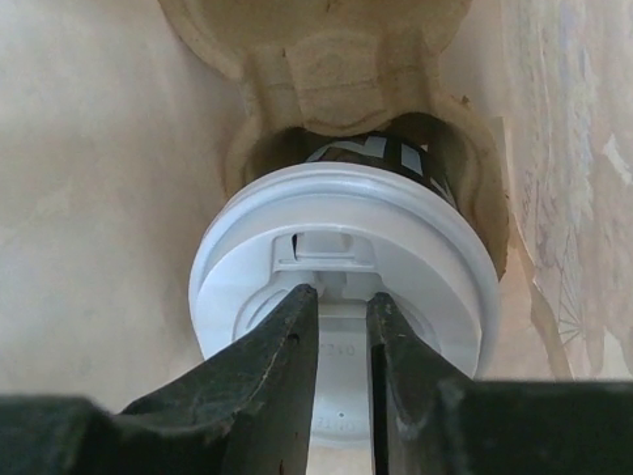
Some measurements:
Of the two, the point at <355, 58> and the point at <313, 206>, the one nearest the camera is the point at <313, 206>.
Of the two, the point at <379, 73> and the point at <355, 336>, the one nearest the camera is the point at <355, 336>.
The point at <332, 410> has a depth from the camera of 6.8 in.
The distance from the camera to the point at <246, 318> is 6.9 in.
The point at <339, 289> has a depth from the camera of 6.6 in.
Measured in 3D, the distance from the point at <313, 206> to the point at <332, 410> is 2.5 in.
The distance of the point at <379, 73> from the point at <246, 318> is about 6.2 in.
